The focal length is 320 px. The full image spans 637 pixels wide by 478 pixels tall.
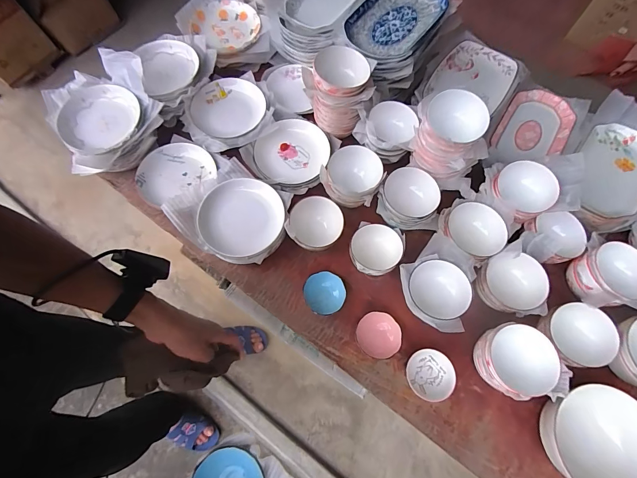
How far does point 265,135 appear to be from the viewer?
856 millimetres

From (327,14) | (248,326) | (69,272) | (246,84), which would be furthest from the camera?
(248,326)

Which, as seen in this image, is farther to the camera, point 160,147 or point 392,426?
point 392,426

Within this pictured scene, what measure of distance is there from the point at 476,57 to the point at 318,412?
4.039ft

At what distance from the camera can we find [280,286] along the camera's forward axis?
764 mm

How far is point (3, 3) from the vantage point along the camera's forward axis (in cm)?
135.4

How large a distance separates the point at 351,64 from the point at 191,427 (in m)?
1.183

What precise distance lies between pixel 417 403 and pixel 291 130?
2.387 ft

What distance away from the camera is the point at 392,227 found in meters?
0.739

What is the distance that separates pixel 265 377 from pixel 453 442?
2.213ft

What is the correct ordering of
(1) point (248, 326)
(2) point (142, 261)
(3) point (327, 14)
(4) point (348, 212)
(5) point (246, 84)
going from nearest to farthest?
1. (2) point (142, 261)
2. (4) point (348, 212)
3. (5) point (246, 84)
4. (3) point (327, 14)
5. (1) point (248, 326)

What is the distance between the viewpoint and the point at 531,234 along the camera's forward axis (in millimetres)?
680

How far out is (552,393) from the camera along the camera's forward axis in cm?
56.9

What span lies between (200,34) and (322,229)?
0.704m

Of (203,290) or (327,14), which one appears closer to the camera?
(327,14)

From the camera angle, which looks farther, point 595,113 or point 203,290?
point 203,290

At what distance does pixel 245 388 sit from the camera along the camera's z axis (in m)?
1.099

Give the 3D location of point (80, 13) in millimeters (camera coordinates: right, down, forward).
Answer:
(-1173, -1111, 1569)

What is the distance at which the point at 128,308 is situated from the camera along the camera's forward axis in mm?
433

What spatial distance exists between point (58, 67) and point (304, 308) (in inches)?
72.07

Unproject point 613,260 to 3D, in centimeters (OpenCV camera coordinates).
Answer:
(63.2, 4.6, 68.4)

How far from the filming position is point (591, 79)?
1.609 m

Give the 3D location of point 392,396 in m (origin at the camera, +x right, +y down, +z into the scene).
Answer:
(0.156, 0.332, 0.673)
